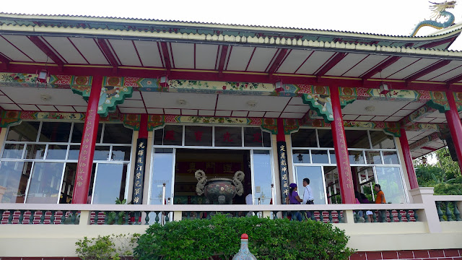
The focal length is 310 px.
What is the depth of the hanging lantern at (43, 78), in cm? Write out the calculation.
Opposite edges: (44, 70), (44, 84)
True size ≈ 28.5 cm
Apparent size = 84 - 70 = 14 px
Depth = focal length · true size / apparent size = 310 · 28.5 / 14 = 631.1 cm
